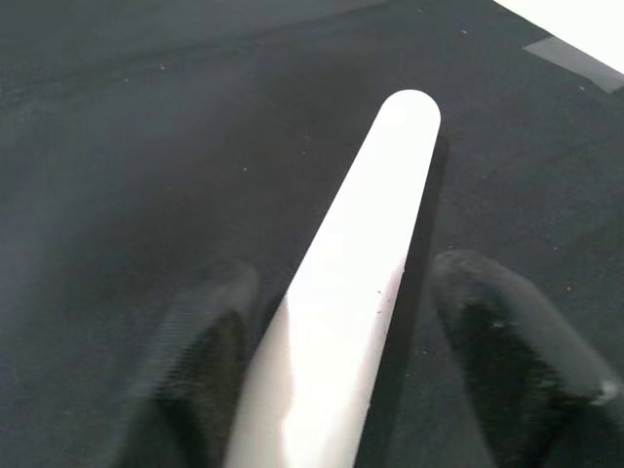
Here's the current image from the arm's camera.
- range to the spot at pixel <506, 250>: 15.3 centimetres
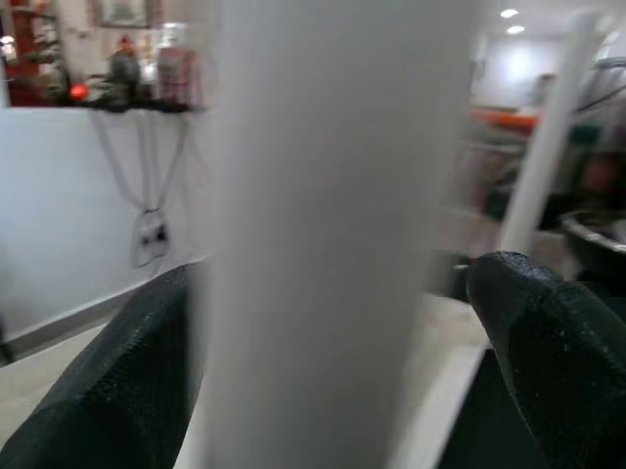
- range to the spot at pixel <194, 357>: 7.8 centimetres
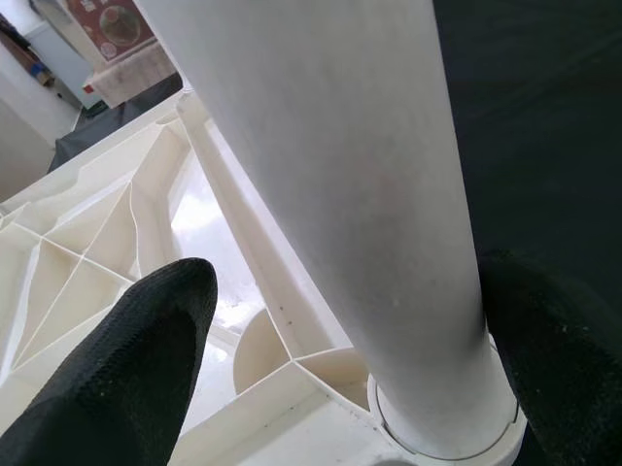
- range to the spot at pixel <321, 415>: 13.4 centimetres
